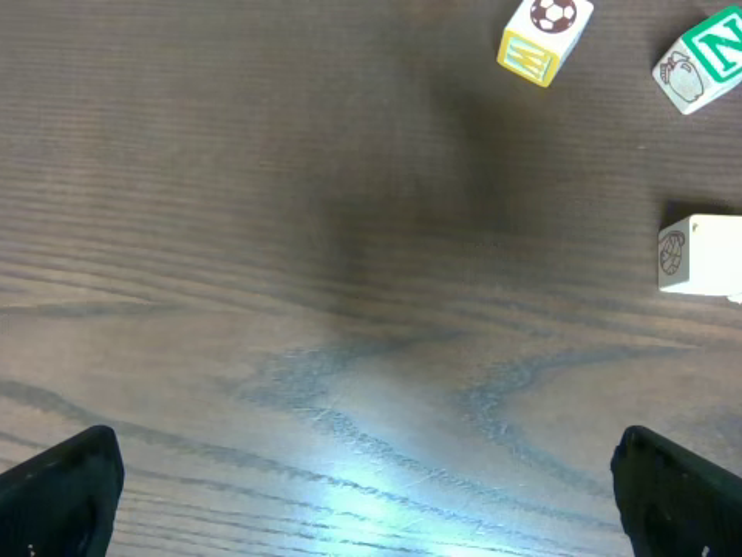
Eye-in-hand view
How far apart sideways are the gripper tips and the plain cube at column 710, row 246, and in what direction, in m?
Answer:
Right 0.146 metres.
How far is the plain cube at column 710, row 246 beyond where the jaws currently end, along the gripper axis, in m?
Answer:
~0.122 metres.
